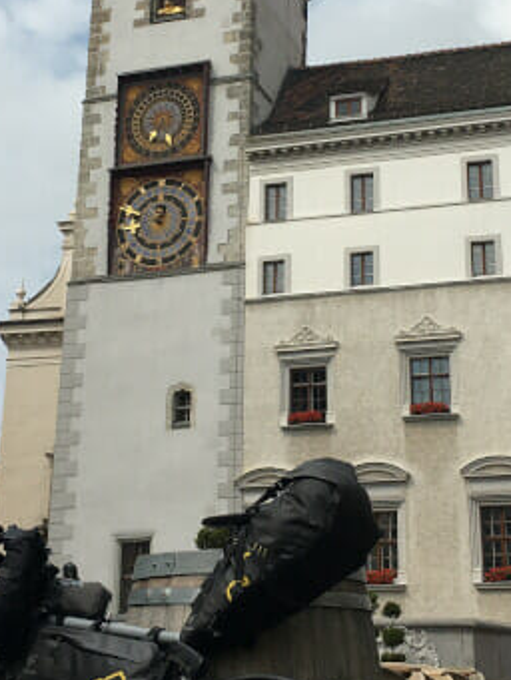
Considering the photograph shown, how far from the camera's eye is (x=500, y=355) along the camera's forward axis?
3423 cm

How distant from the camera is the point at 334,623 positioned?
15.2 ft

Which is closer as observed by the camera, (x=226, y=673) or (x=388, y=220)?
(x=226, y=673)

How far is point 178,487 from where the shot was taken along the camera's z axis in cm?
3615

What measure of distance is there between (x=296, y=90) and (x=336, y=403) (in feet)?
35.9

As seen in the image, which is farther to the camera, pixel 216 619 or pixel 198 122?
pixel 198 122

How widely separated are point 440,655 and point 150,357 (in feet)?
54.5

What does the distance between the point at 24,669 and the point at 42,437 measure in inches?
1534

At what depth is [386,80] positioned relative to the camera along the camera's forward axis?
4008 cm

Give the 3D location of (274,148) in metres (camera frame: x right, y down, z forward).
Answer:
(0.54, -5.48, 37.74)

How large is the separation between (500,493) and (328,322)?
6.48 meters

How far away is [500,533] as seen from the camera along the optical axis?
3311 centimetres

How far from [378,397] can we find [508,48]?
12259 mm

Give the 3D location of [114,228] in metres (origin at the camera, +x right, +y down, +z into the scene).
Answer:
(-4.14, -3.30, 39.06)

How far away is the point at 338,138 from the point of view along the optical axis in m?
37.2

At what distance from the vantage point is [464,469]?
3363 centimetres

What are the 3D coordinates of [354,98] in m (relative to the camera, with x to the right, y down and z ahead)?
(2.91, -7.10, 38.59)

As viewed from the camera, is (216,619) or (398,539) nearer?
(216,619)

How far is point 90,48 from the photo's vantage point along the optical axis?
1623 inches

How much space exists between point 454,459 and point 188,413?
747cm

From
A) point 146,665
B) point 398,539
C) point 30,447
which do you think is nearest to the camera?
point 146,665

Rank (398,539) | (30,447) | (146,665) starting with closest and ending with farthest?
(146,665)
(398,539)
(30,447)

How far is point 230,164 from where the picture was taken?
125ft
